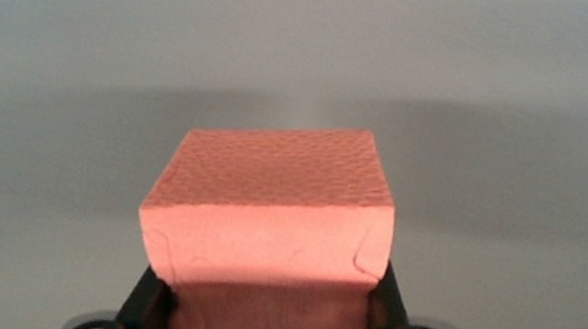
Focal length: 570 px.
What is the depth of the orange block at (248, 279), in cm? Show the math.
Physical size ≈ 5.3 cm
Edge pixels: (163, 279), (377, 279)
Apparent size = 377 - 163 = 214 px
Distance = focal length · physical size / apparent size = 570 · 5.3 / 214 = 14.1 cm
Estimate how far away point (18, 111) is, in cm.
29.4
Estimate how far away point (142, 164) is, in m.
0.296
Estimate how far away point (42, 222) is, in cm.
30.7
